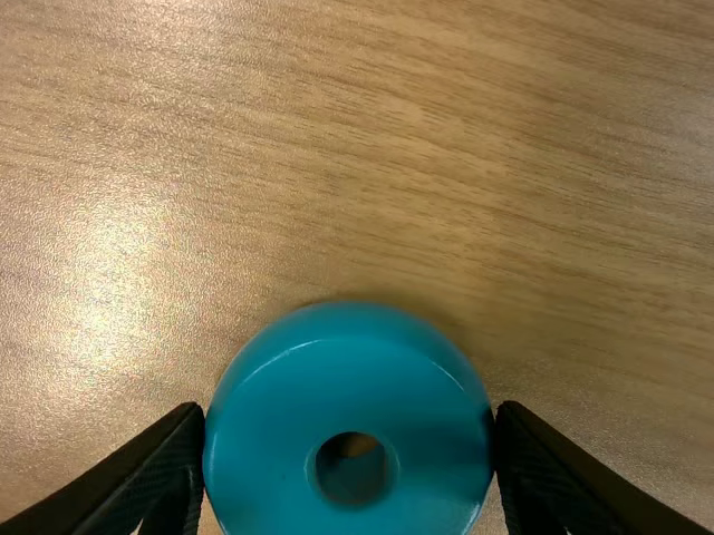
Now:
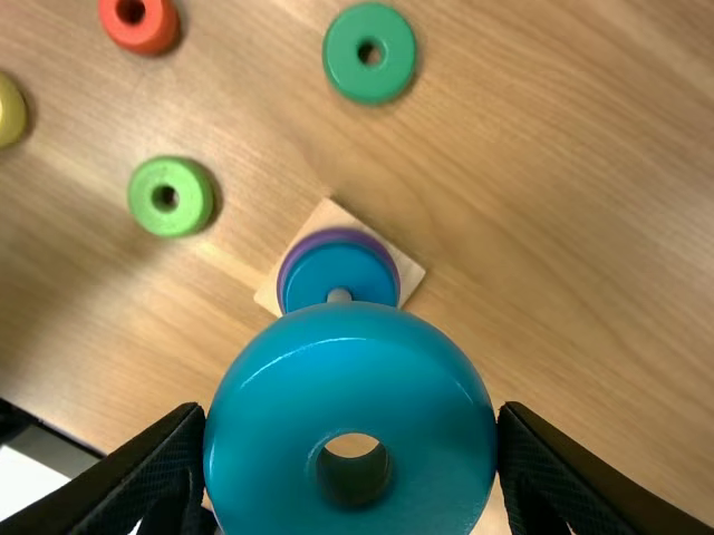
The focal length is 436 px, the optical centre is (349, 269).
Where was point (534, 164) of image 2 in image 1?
[202, 189]
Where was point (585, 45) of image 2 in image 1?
out of view
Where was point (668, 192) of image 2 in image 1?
[645, 134]
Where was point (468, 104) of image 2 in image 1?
out of view
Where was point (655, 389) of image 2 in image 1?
out of view
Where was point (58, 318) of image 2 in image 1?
out of view
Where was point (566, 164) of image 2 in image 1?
[297, 156]
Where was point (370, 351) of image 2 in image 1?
moved
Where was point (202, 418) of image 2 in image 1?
on the gripper
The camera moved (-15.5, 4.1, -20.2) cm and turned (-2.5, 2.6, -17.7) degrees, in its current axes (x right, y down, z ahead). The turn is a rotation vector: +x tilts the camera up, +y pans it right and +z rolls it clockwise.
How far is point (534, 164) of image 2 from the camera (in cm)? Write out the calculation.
Match in image 1: (202, 189)
Lens distortion: small
With the camera's turn undone = (202, 189) rotated by (2.5, -2.6, 17.7) degrees = (213, 123)
Parallax in x = 213 - 534 = -321 px
Pixels from centre = 213 - 349 = -136 px
Depth = (focal length × move right - pixels from centre × move ahead) / parallax = (436 × (-15.5) - (-136) × (-20.2)) / (-321) = (-6758 - 2747.2) / (-321) = -9505.2 / (-321) = 29.6 cm
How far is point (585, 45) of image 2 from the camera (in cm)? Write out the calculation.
Match in image 1: out of view, so can't triangulate
Depth ≈ 27.8 cm
